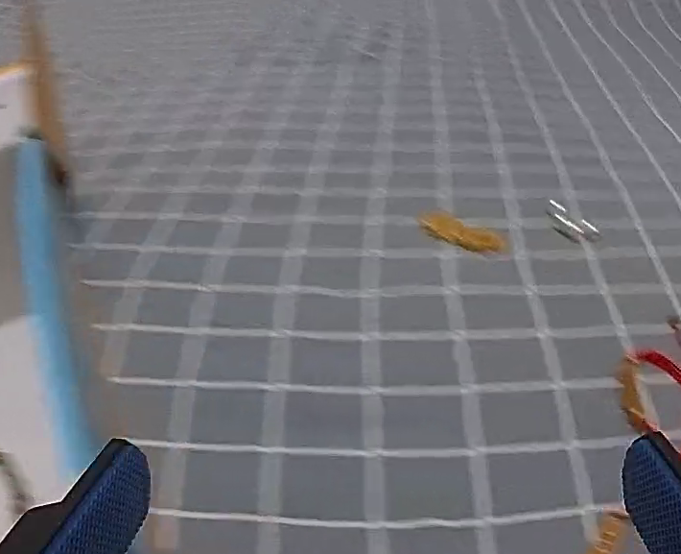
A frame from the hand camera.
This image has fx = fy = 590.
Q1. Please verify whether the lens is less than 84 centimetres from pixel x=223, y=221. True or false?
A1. True.

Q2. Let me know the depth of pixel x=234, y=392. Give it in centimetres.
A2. About 30.5 centimetres.

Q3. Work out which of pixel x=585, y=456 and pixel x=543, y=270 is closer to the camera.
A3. Pixel x=585, y=456.

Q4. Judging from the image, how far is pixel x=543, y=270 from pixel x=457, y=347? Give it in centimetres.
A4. About 9.2 centimetres.

